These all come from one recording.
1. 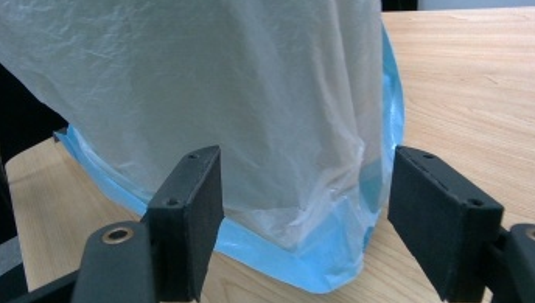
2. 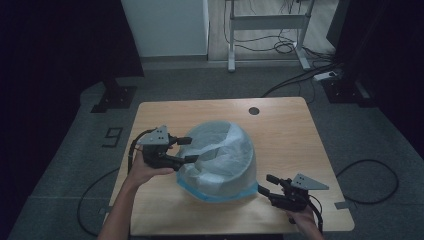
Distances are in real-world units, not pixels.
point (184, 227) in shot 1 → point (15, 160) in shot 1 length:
52.9 cm
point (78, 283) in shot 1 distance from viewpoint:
5.5 cm
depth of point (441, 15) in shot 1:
48.4 cm
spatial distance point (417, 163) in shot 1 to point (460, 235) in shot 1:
2.4 cm
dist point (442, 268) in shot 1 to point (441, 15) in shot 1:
51.5 cm
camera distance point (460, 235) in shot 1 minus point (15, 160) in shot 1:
-41.0 cm
